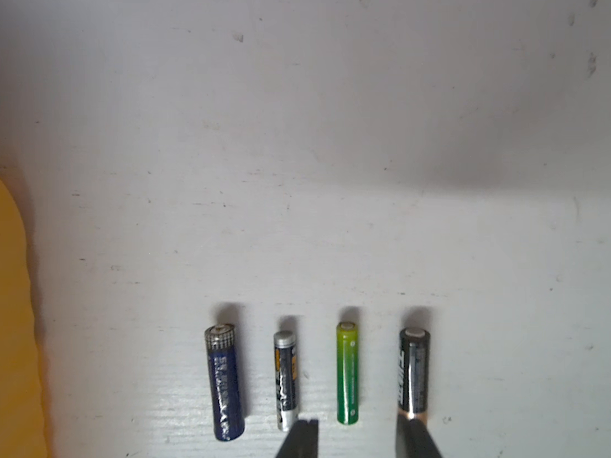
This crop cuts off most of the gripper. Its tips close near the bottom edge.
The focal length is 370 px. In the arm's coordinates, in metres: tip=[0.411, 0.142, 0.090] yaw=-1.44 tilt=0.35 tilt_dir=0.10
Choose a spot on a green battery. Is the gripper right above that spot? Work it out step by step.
Green battery: at (347, 329)
Where the gripper would land: (351, 330)
Gap right in the image ≈ -0.002 m
Gap up in the image ≈ 0.000 m
Image right, in the arm's axes = (cos(yaw), sin(yaw)) = (cos(-1.44), sin(-1.44)) = (0.130, -0.991)
Image up, in the arm's axes = (-sin(yaw), cos(yaw)) = (0.991, 0.130)
Move = gap right * image right + gap up * image up = -0.002 * (0.130, -0.991) + 0.000 * (0.991, 0.130) = (0.000, 0.002) m
Goal = tip + move = (0.411, 0.142) + (0.000, 0.002) = (0.411, 0.144) m
Length of the move = sqrt(0.000^2 + 0.002^2) = 0.002 m
Lined up (within 0.02 m)? 0.002 < 0.02, so yes
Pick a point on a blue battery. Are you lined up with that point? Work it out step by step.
Blue battery: at (229, 423)
Where the gripper would land: (351, 330)
Gap right in the image ≈ -0.054 m
Gap up in the image ≈ -0.039 m
Image right, in the arm's axes = (cos(yaw), sin(yaw)) = (cos(-1.44), sin(-1.44)) = (0.130, -0.991)
Image up, in the arm's axes = (-sin(yaw), cos(yaw)) = (0.991, 0.130)
Move = gap right * image right + gap up * image up = -0.054 * (0.130, -0.991) + (-0.039) * (0.991, 0.130) = (-0.046, 0.048) m
Goal = tip + move = (0.411, 0.142) + (-0.046, 0.048) = (0.365, 0.190) m
Length of the move = sqrt((-0.046)^2 + 0.048^2) = 0.066 m
Lined up (within 0.02 m)? 0.066 >= 0.02, so no
